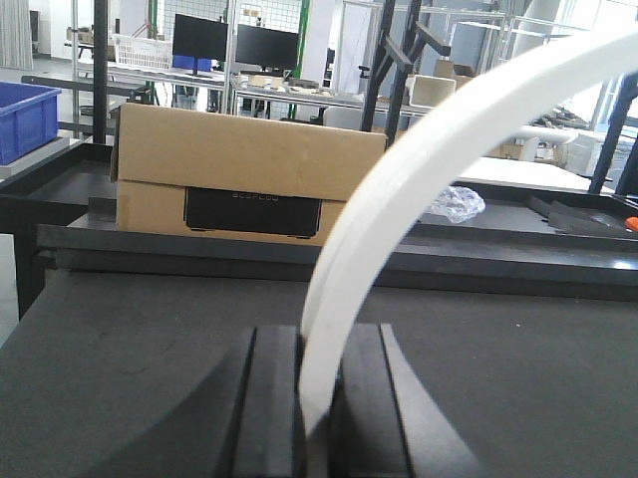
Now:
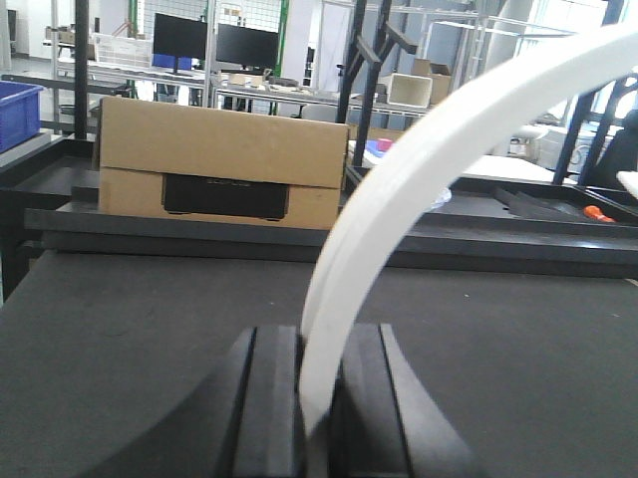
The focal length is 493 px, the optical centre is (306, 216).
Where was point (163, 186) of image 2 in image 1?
[186, 201]
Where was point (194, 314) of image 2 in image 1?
[219, 345]
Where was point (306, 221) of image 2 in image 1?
hidden
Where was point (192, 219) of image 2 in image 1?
[216, 236]
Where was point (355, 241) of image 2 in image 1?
moved
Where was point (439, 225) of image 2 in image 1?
[478, 241]
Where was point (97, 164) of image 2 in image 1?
[115, 174]
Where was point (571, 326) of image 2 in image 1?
[634, 360]
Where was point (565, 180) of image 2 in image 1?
[603, 189]
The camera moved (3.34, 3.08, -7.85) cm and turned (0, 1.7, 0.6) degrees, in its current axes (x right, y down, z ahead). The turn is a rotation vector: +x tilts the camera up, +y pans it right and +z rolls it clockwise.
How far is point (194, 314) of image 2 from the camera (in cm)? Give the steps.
Same point in image 1: (219, 345)
Lens distortion: small
Corrected for the turn = (219, 345) rotated by (0, -1.7, -0.6) degrees = (205, 347)
Parallax in y = 347 - 314 = 33 px
Pixels from centre = 347 - 216 = 131 px
Depth = (focal length · move down - pixels from centre · move ahead) / parallax = (493 · 3.08 - 131 · (-7.85)) / 33 = (1518.44 - (-1028.35)) / 33 = 2546.79 / 33 = 77.2 cm
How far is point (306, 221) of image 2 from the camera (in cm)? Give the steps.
Same point in image 1: hidden, so can't triangulate
Estimated depth ≈ 100.3 cm
